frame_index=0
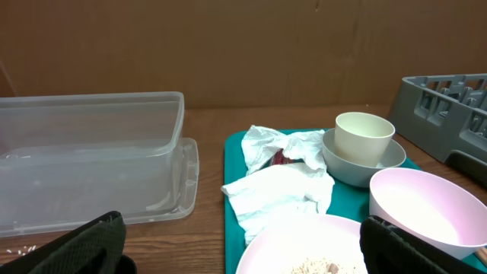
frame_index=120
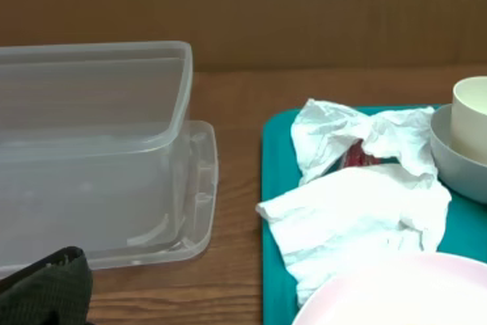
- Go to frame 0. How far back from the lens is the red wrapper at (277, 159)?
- 39.1 centimeters
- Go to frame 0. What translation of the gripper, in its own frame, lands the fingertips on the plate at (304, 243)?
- Right 6.8 centimeters, down 15.4 centimeters and forward 12.4 centimeters
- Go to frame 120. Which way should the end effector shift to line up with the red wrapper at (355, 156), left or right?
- Right
